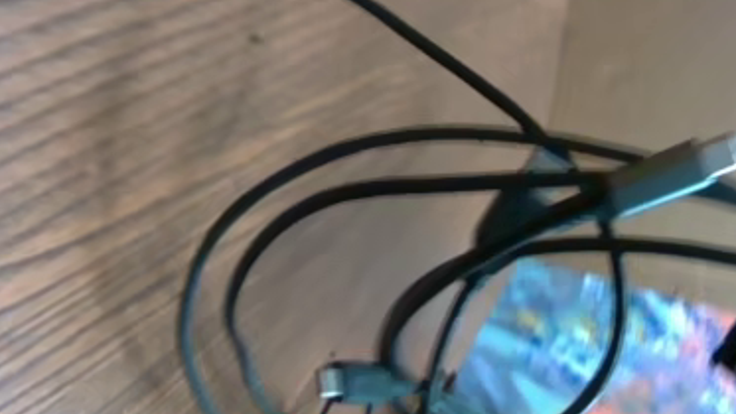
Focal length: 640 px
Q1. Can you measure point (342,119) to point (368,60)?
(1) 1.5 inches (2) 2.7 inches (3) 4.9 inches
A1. (1)

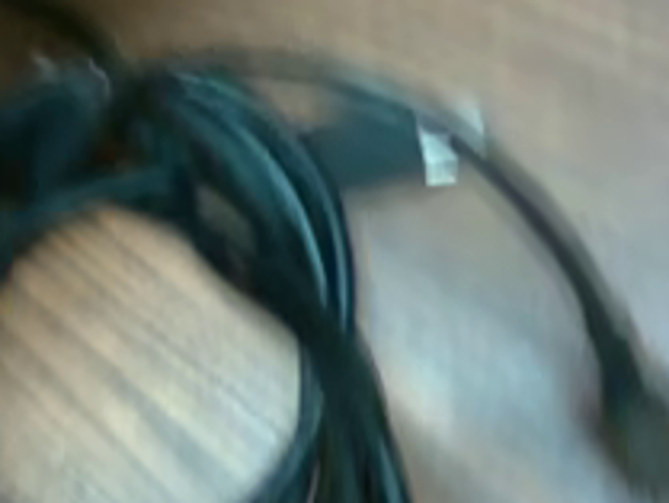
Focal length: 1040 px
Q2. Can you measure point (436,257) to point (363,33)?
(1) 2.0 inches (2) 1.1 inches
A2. (1)

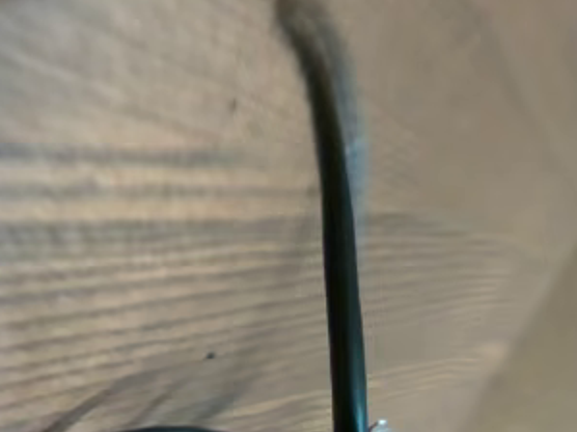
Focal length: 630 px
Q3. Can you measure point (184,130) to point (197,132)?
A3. 0.2 inches

